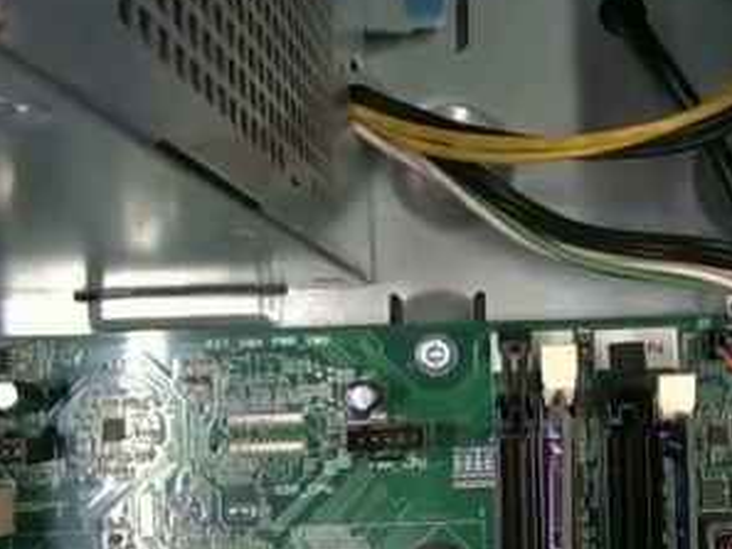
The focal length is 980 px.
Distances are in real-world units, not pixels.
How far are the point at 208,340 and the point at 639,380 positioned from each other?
85 millimetres

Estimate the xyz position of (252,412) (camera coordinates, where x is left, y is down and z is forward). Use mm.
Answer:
(22, 28, 197)

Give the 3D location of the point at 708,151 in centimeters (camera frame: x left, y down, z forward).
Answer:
(-7.0, -2.5, 19.6)

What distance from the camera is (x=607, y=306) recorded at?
0.194 metres

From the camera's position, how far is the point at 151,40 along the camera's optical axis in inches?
3.32

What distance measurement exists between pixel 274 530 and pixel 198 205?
0.101m

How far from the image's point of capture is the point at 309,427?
195 mm

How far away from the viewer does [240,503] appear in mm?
195

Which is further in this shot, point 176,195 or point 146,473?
point 146,473

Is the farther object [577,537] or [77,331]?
[77,331]

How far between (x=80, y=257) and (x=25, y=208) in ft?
0.148

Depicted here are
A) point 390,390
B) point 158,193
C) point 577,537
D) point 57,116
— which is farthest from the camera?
point 390,390

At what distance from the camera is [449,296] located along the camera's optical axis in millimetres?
202

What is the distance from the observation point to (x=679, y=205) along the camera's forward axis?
0.197 meters

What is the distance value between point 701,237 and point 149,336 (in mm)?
112

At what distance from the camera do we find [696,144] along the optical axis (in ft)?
0.548

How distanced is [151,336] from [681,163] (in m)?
0.113

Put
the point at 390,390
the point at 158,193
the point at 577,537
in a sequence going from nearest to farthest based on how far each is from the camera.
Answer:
the point at 158,193 → the point at 577,537 → the point at 390,390

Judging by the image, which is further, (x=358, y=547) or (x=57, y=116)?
(x=358, y=547)

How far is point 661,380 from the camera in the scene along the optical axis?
0.551ft

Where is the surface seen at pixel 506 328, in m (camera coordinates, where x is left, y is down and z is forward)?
(-0.028, 0.011, 0.191)

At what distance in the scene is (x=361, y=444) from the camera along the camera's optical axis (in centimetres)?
19.0

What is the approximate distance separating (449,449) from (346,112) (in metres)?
0.067
